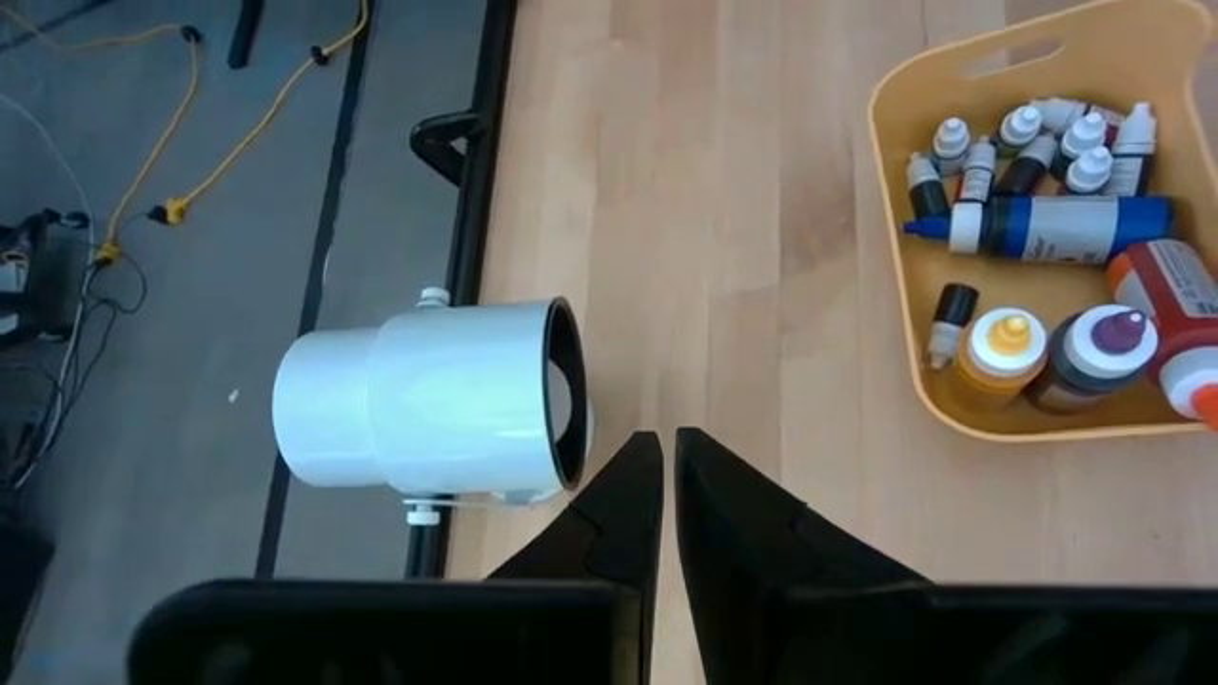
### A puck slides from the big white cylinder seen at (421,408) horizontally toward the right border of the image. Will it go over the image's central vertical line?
yes

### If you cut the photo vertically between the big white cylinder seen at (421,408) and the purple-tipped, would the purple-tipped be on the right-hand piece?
yes

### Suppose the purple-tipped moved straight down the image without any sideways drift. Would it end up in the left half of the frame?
no

